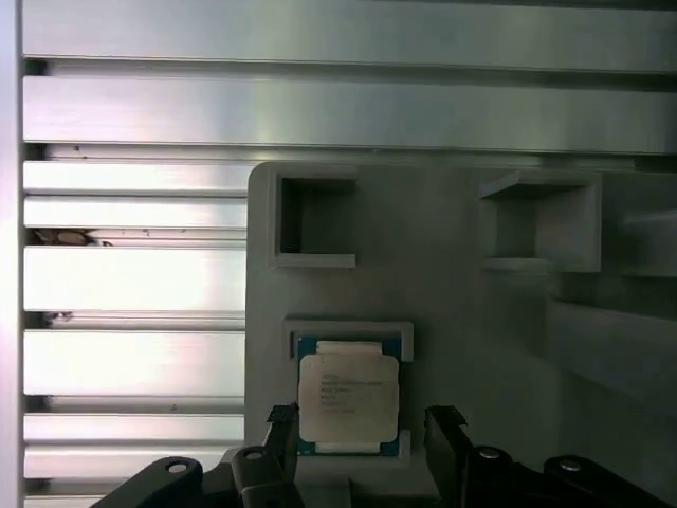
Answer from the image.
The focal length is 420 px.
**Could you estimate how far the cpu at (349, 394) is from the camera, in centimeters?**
17.9 cm

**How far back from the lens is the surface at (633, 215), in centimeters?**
19.5 cm

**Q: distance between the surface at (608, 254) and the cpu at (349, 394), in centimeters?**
13.8 cm

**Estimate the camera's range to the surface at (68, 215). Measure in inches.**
7.7 in

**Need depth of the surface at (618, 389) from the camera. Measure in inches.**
6.0 in

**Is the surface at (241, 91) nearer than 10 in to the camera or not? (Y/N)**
Y

